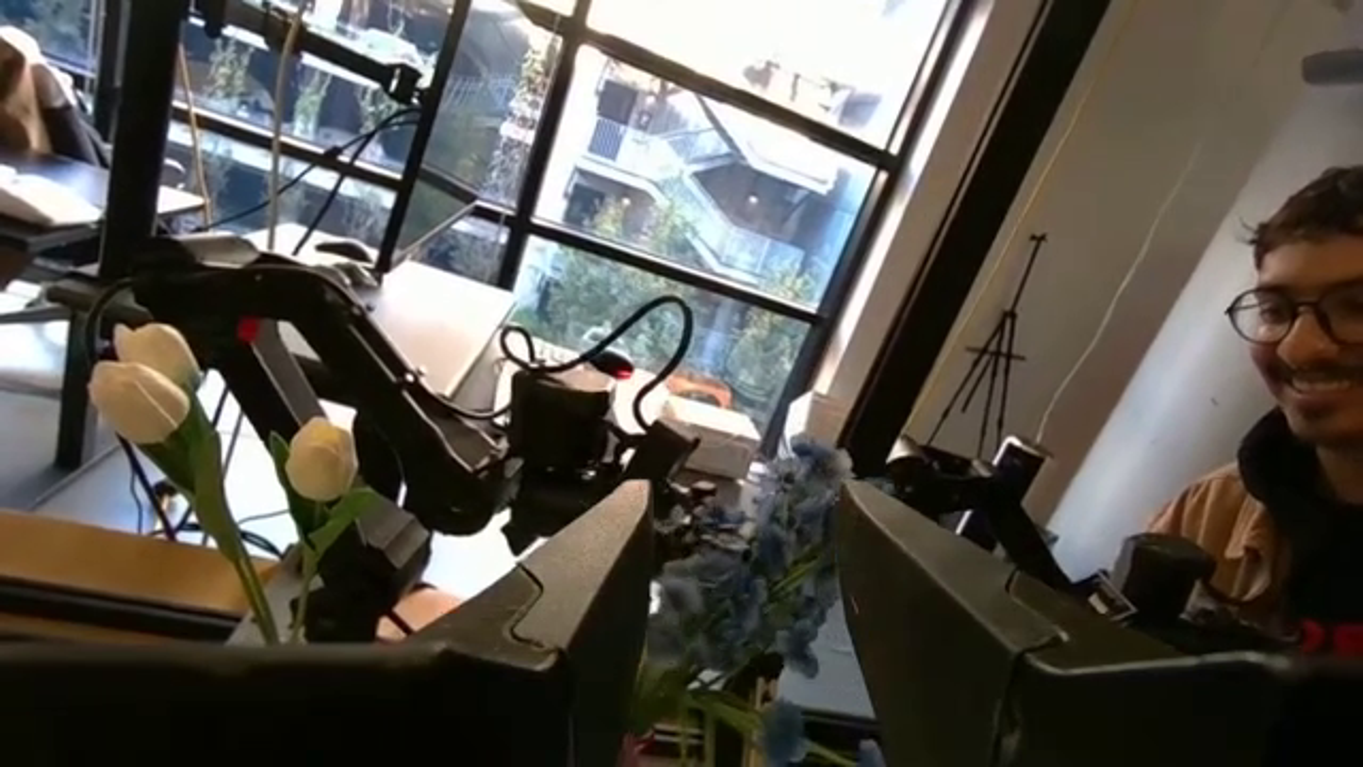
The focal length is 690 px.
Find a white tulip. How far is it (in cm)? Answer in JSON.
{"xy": [139, 401], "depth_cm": 34.5}
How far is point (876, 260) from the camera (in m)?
3.37
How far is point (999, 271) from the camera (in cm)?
324.5
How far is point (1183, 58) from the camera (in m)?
2.83
